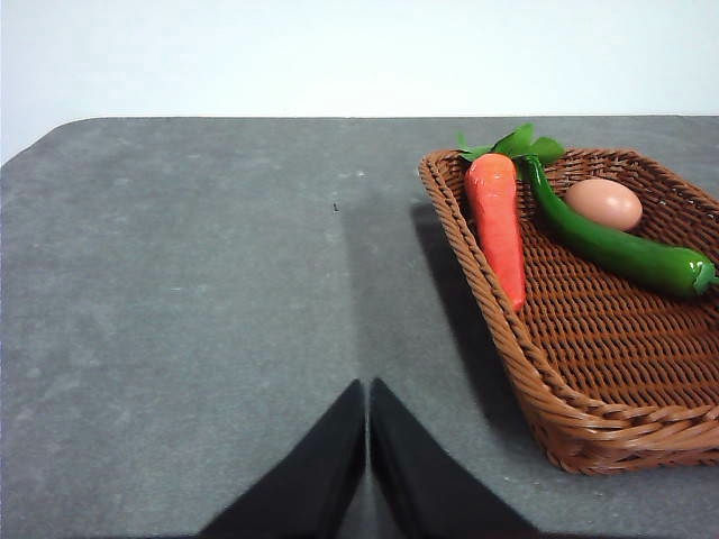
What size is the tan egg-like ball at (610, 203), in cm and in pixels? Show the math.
Actual size ~ 5.8 cm
Opposite edges: (568, 190), (641, 214)
Apparent size = sqrt((641 - 568)**2 + (214 - 190)**2) = 77 px
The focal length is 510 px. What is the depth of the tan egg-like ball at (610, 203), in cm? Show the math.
Distance from the camera = focal length * actual size / apparent size = 510 * 5.8 / 77 = 38.4 cm
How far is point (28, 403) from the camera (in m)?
0.276
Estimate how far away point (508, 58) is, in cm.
70.2
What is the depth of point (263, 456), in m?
0.251
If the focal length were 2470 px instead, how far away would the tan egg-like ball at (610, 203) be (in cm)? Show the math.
Distance from the camera = focal length * actual size / apparent size = 2470 * 5.8 / 77 = 186.1 cm
